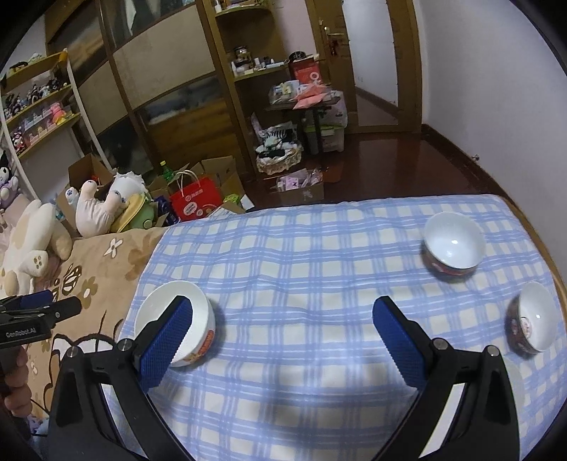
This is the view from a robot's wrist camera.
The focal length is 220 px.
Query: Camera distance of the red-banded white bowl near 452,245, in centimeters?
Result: It's about 27.5 cm away.
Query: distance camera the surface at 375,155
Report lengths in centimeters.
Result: About 144.7 cm from the camera.
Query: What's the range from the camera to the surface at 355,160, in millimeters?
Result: Looks like 1423 mm.
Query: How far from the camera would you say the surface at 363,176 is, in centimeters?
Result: 127.0 cm.
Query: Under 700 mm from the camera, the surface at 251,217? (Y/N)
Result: Y
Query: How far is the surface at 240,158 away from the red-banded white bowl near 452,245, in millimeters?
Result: I get 1319 mm.
